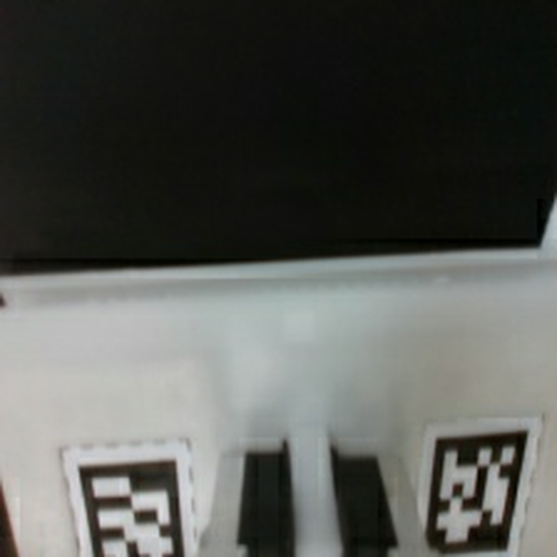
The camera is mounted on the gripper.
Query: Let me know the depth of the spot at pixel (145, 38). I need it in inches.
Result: 2.9
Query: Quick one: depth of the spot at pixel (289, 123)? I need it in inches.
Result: 3.2
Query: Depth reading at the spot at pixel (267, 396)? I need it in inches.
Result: 2.8
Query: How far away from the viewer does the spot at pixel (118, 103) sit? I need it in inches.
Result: 3.0
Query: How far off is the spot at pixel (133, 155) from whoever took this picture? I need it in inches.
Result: 3.1
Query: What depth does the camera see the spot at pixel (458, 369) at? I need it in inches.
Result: 2.8
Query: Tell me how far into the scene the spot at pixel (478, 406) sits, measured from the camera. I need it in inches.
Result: 2.9
